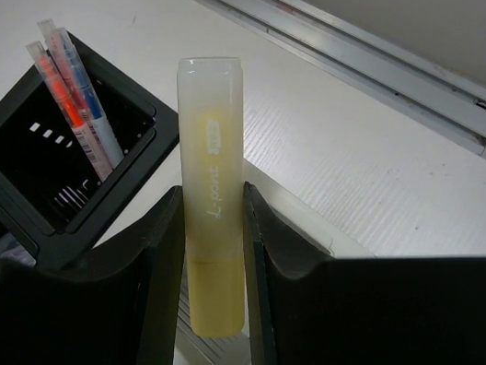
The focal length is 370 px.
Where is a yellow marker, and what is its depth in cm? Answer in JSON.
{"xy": [209, 81], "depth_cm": 13.5}
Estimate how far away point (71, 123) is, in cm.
22.1
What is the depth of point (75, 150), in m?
0.275
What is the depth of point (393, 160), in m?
0.288
